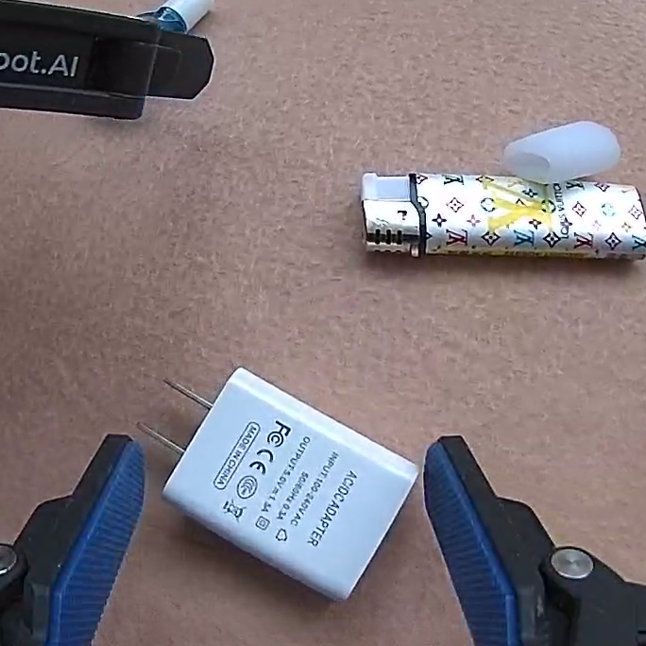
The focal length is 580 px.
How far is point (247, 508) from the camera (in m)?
0.12
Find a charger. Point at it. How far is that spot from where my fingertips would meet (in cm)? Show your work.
Where the fingertips would meet: at (286, 457), depth ≈ 12.9 cm
Charger: at (289, 483), depth ≈ 11.8 cm
Forward = object depth − fingertip depth = 11.8 − 12.9 = -1.1 cm
Right of the fingertips ≈ 0.1 cm
Down from the fingertips ≈ 0.2 cm
Straight-line distance = √(forward² + right² + down²) = √((-1.1)² + 0.1² + 0.2²) = 1.1 cm
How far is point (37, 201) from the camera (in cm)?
18.0
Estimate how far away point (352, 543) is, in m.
0.11
